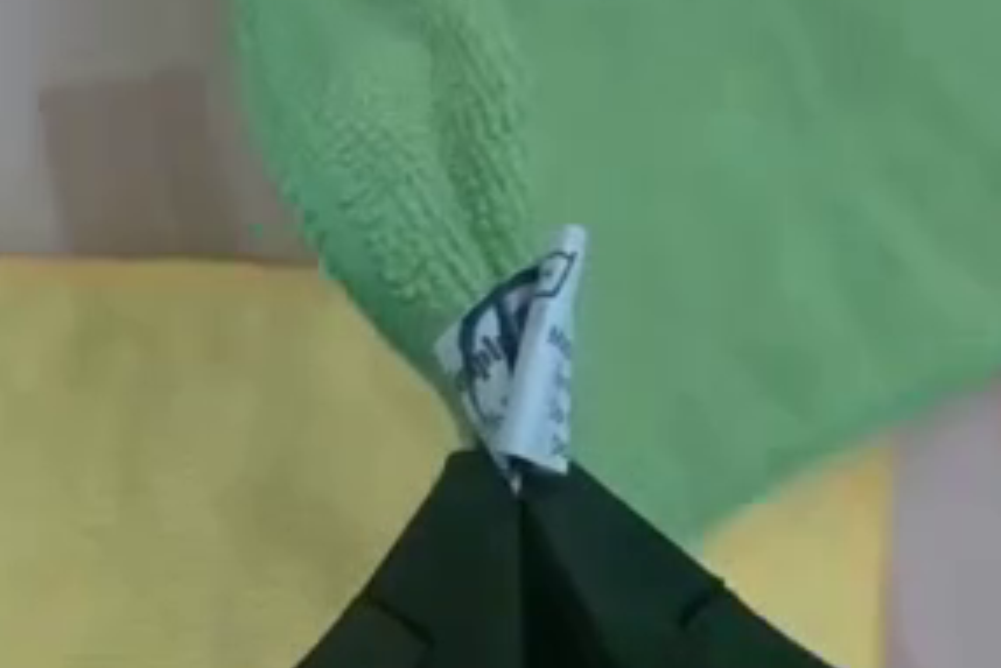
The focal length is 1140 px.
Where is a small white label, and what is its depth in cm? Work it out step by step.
Location: (530, 347)
Edges: (443, 338), (572, 348)
Size in pixels = sqrt((572 - 443)**2 + (348 - 338)**2) = 129 px
True size ~ 1.3 cm
Distance from the camera = focal length * true size / size in pixels = 1140 * 1.3 / 129 = 11.5 cm
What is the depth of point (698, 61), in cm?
28.2
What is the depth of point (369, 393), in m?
0.254
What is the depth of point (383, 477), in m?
0.252
